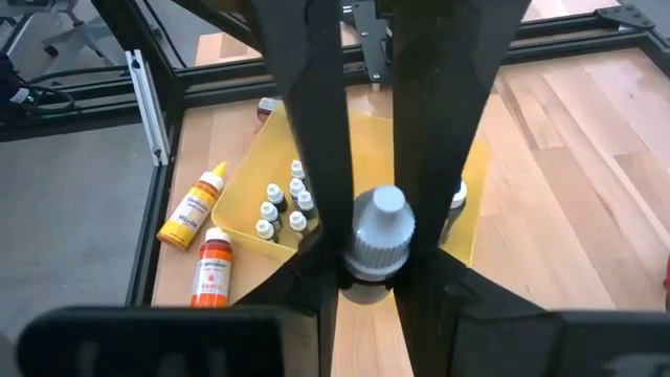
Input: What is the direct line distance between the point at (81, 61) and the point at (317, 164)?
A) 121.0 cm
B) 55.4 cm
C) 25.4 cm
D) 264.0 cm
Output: D)
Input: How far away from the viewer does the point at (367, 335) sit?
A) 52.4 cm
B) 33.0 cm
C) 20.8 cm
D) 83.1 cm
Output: B)
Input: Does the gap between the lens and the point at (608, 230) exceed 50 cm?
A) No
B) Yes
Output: A)
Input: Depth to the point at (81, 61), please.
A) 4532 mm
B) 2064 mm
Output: B)
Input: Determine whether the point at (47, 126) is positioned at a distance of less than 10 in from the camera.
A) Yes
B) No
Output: B)
